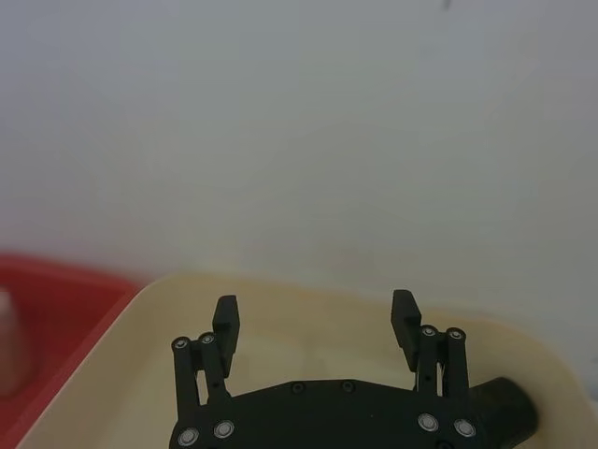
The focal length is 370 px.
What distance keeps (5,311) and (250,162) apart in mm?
215

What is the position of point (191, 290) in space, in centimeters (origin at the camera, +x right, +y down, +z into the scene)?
(-10.2, 6.1, 34.1)

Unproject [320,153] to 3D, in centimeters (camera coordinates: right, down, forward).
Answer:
(1.4, -5.0, 26.1)

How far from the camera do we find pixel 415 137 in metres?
0.240

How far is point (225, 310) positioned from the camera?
166mm

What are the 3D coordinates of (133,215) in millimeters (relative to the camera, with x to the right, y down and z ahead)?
(-150, -8, 327)

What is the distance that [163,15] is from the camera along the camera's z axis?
0.751 ft

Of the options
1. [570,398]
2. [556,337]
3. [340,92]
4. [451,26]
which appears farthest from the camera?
[556,337]

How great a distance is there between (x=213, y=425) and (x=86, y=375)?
0.652 ft

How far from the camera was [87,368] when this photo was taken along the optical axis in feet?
0.817

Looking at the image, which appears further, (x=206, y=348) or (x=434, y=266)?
(x=434, y=266)

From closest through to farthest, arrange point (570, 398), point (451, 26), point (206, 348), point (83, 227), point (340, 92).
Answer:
point (206, 348), point (451, 26), point (340, 92), point (570, 398), point (83, 227)

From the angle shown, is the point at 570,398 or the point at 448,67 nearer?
the point at 448,67

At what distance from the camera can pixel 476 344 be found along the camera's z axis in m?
0.315

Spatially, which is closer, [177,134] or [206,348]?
[206,348]

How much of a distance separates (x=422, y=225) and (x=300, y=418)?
20.6cm

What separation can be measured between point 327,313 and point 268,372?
7.7 cm

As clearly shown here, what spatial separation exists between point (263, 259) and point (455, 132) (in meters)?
0.185

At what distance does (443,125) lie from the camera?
0.232 metres

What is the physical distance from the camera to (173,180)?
29.8 centimetres

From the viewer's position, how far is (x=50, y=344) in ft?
1.088

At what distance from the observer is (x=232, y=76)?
0.243 metres

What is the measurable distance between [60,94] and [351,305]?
0.287 metres
